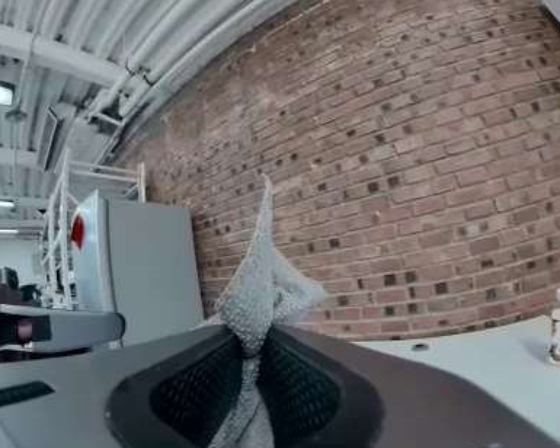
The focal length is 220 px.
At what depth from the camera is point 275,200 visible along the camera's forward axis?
102.4 cm

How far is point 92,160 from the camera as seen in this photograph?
192.8cm

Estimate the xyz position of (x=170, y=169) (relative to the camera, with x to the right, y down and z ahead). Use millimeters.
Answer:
(-780, -393, 1428)

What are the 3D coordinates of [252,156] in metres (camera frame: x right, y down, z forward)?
(-0.139, -0.349, 1.091)

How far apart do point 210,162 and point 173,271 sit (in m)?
0.662

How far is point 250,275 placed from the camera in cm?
9.2

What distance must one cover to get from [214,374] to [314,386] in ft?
0.129

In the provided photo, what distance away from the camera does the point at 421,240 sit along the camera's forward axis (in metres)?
0.739

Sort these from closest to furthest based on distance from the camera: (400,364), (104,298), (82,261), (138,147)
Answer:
1. (400,364)
2. (104,298)
3. (82,261)
4. (138,147)

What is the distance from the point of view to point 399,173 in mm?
776

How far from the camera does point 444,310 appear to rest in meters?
0.685

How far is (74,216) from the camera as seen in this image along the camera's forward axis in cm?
85.6

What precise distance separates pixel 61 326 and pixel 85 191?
74.12 inches

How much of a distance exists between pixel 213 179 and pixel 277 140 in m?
0.449

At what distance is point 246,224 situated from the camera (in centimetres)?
110.0

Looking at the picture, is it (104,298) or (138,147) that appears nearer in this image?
(104,298)

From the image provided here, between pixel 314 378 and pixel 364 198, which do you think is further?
pixel 364 198

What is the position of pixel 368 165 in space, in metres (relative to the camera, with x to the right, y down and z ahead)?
(0.353, -0.228, 0.829)

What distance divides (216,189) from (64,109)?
5.969ft

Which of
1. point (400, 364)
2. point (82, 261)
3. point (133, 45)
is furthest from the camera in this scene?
point (133, 45)

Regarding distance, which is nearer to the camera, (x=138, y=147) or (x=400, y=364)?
(x=400, y=364)

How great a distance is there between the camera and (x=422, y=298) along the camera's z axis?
72.6cm

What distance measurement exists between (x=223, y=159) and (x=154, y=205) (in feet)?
1.506
